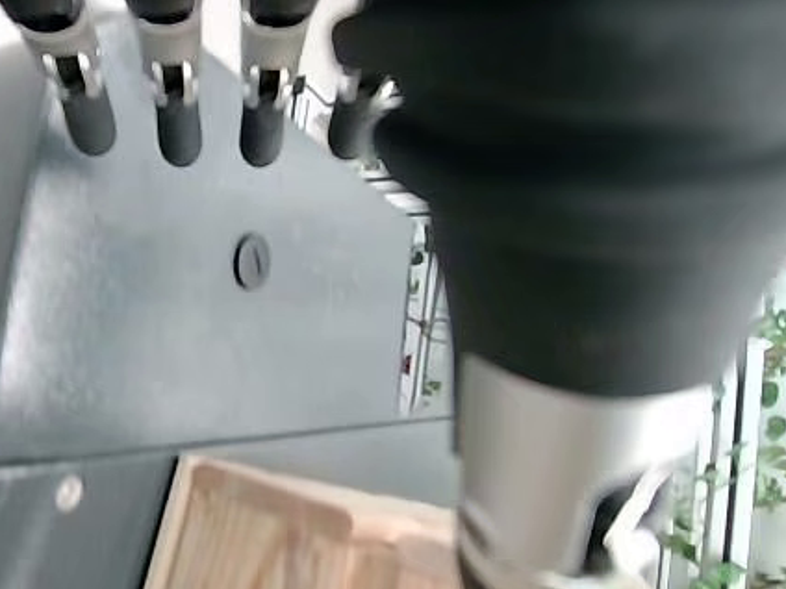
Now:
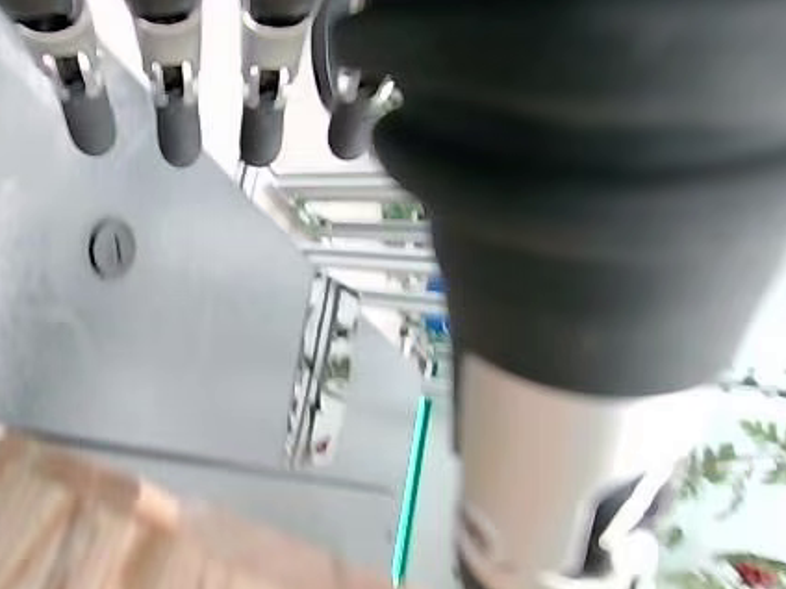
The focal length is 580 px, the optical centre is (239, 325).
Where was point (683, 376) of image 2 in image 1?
on the gripper
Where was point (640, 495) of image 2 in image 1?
on the gripper
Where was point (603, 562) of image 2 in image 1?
on the gripper
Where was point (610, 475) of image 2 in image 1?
on the gripper
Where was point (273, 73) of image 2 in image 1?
on the gripper
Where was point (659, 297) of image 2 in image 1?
on the gripper
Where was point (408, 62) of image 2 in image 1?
on the gripper
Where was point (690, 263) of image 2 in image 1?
on the gripper
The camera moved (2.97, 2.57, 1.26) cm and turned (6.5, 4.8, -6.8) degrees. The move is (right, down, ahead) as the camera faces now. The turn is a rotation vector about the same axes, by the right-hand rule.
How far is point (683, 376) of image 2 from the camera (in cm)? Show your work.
Same point in image 1: it moves with the camera, so can't triangulate
Estimated depth: about 6.3 cm
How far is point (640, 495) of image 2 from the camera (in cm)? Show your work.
Same point in image 1: it moves with the camera, so can't triangulate
Estimated depth: about 7.5 cm
